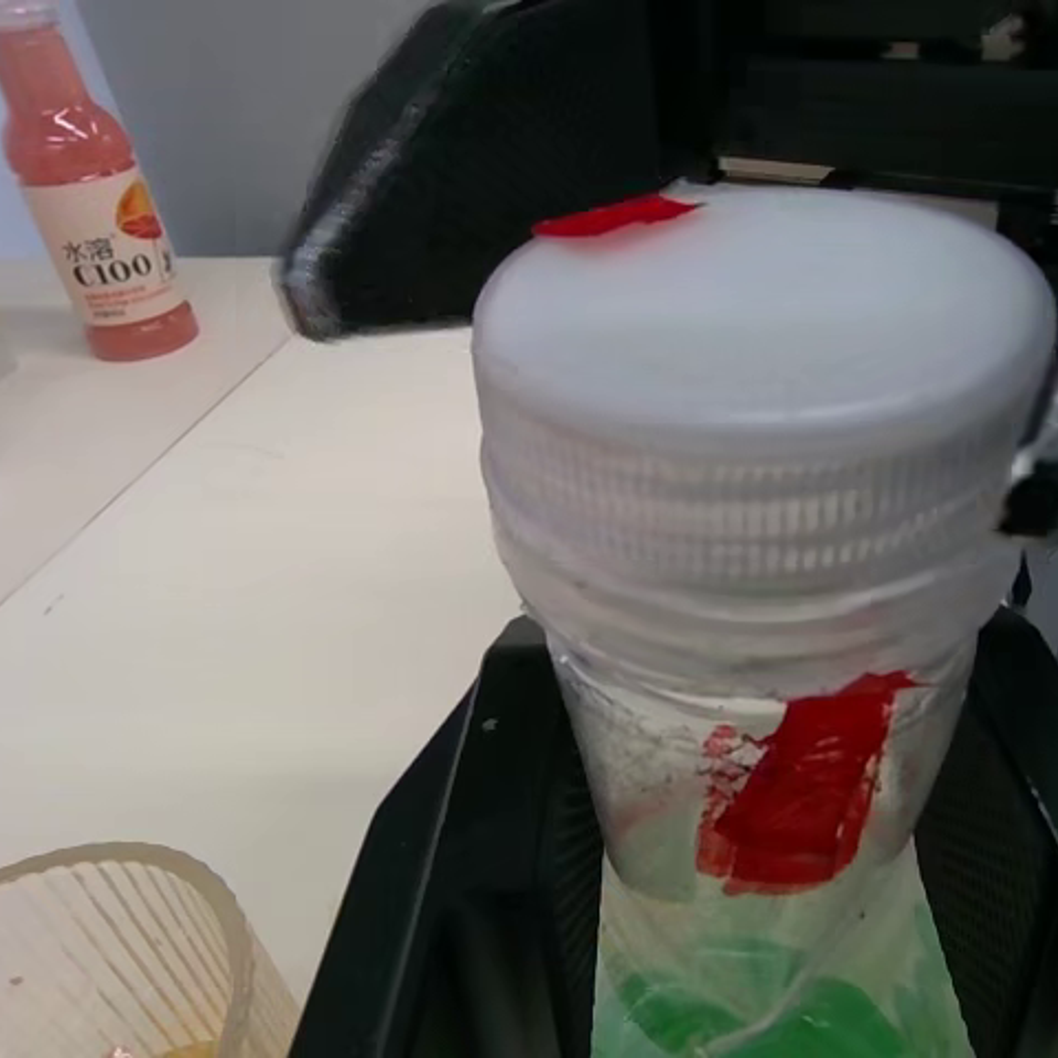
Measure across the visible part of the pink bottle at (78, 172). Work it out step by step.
Real size ≈ 6.1 cm
Opposite edges: (27, 195), (131, 149)
Size in pixels = √((131 - 27)² + (195 - 149)²) = 114 px
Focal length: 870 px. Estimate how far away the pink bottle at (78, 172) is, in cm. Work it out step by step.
Distance = focal length × real size / size in pixels = 870 × 6.1 / 114 = 46.6 cm
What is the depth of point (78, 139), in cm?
48.0
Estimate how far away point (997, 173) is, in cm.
9.2
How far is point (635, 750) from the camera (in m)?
0.060
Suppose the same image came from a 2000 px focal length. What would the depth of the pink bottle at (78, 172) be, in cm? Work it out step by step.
Distance = focal length × real size / size in pixels = 2000 × 6.1 / 114 = 107.0 cm
